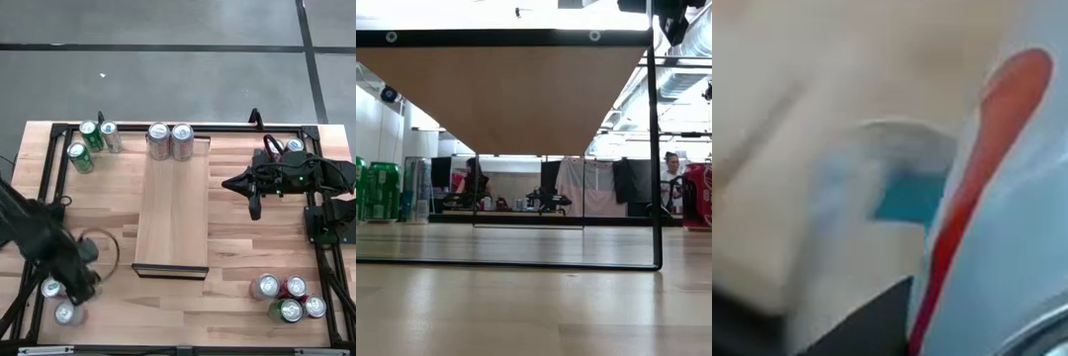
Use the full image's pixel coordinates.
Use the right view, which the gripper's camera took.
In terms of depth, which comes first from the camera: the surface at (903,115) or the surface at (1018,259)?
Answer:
The surface at (1018,259) is nearer the lens.
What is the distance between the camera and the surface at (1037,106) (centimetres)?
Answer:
It's about 8.9 cm away.
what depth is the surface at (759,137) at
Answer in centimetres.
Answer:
Maybe 27.1 cm.
